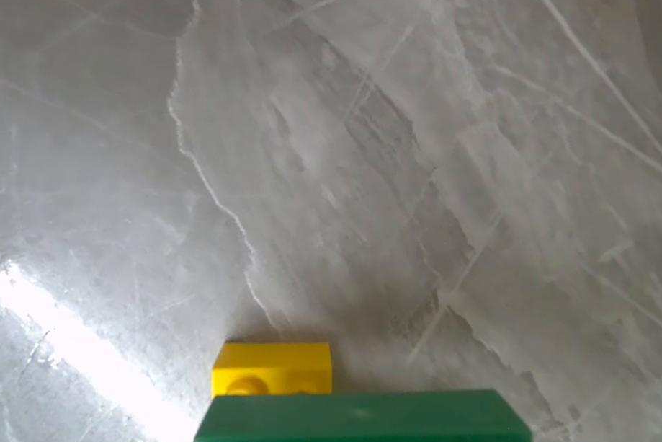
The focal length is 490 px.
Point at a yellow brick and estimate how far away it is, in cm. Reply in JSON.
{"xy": [255, 370], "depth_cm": 12.8}
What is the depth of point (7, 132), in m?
0.136
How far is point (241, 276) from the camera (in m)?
0.144
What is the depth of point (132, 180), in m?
0.139
